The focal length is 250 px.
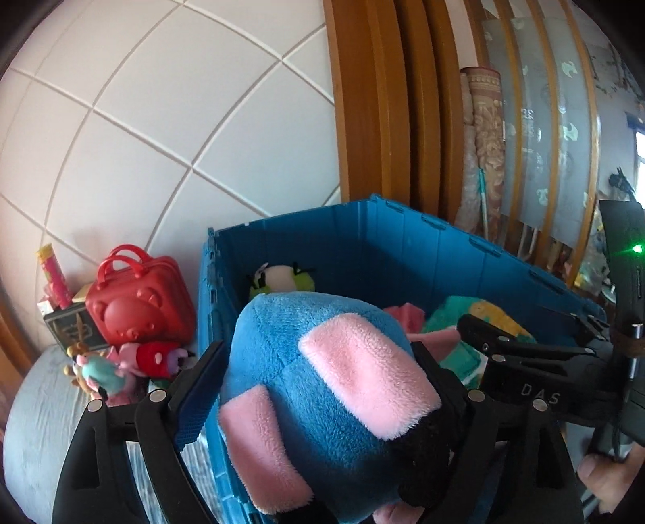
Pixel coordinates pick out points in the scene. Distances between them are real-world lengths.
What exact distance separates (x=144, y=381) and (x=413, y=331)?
0.59 meters

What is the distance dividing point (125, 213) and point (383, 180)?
79.4 centimetres

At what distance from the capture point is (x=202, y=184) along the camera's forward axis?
62.6cm

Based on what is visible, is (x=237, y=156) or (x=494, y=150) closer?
(x=237, y=156)

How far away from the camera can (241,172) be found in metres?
0.66

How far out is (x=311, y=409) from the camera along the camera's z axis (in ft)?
0.26

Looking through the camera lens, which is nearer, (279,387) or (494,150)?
(279,387)

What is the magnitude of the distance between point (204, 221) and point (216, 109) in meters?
0.34

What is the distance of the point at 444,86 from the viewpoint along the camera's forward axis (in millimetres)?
589

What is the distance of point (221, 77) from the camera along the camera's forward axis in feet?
1.63

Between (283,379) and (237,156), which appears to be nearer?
(283,379)

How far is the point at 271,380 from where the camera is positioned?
3.46 inches

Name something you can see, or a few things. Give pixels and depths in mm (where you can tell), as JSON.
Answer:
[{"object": "blue crate", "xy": [383, 250], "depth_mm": 570}, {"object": "red bear case", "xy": [141, 306], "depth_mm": 476}, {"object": "rolled carpet", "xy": [484, 141], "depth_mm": 761}, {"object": "grey cushion", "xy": [40, 423]}]

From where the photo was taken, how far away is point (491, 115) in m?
0.68

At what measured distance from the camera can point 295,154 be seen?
2.267 feet

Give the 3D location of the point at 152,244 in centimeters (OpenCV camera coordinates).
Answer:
(-50.9, -9.5, 63.5)

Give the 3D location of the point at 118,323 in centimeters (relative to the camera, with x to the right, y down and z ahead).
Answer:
(-50.1, 12.1, 46.4)

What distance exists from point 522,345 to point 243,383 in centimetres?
13.9
